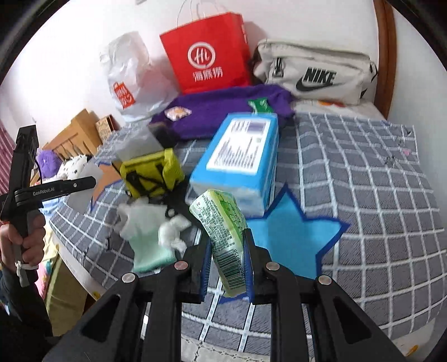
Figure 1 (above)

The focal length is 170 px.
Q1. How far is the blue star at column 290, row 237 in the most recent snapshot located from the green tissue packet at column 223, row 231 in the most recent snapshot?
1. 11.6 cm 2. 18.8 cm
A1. 1

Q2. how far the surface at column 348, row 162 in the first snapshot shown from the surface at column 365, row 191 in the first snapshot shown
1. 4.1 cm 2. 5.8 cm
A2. 2

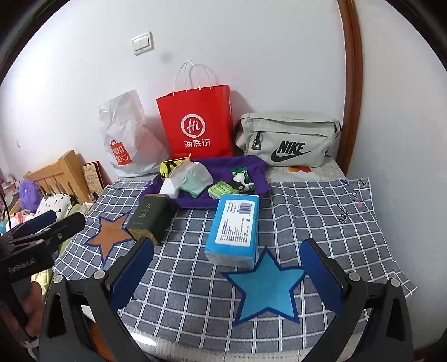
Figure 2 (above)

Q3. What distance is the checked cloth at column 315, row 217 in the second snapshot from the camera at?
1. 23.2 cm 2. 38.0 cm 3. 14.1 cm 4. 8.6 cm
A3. 2

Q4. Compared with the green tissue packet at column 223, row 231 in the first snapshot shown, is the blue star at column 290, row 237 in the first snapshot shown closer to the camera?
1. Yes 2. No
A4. 2

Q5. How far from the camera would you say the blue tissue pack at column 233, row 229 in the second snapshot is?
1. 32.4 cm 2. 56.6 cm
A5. 1

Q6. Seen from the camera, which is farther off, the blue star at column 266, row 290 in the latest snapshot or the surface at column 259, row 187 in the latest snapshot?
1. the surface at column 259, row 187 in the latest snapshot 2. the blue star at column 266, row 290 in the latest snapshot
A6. 1

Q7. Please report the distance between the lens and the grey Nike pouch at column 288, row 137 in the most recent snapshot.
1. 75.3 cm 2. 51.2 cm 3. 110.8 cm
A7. 2

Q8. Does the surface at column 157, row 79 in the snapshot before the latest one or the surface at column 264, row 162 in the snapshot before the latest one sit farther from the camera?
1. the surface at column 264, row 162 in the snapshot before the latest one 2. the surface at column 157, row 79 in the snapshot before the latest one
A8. 2

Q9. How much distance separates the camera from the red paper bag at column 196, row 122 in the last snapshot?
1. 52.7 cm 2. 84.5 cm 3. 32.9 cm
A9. 1

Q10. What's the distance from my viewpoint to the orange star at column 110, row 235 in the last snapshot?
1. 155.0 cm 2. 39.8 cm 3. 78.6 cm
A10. 2

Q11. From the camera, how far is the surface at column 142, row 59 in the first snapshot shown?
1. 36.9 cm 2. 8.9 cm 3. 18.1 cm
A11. 1

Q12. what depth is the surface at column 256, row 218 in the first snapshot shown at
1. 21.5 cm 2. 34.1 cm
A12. 1

